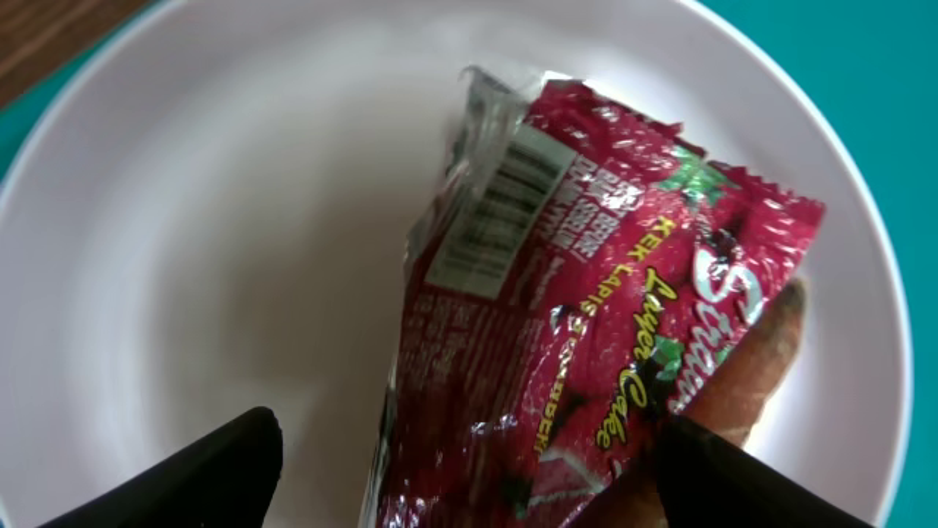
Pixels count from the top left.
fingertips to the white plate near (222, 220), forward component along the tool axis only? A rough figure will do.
About 3 cm.

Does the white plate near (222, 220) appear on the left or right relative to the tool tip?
Left.

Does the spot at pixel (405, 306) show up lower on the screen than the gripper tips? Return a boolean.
False.

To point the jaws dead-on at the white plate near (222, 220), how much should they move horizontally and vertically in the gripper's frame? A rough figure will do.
Left 6 cm, up 3 cm.

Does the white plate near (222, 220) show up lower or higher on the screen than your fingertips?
Higher.

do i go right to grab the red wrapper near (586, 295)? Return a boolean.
True

